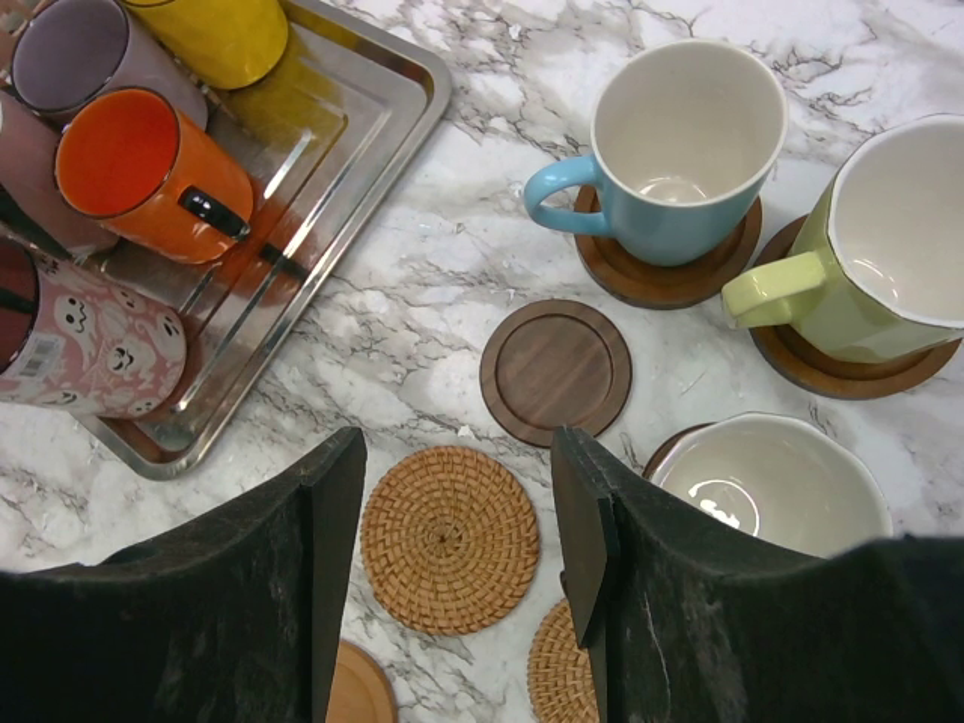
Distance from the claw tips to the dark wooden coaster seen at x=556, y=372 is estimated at 20.9 centimetres.
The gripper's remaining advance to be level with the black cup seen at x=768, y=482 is 4.2 centimetres.
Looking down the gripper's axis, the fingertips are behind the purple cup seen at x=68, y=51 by 32.2 centimetres.
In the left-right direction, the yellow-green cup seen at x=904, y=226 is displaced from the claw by 19.4 centimetres to the right.
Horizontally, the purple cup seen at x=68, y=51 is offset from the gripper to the left.
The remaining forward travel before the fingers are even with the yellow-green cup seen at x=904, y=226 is 12.8 centimetres.
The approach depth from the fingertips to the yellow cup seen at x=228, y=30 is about 35.1 centimetres.
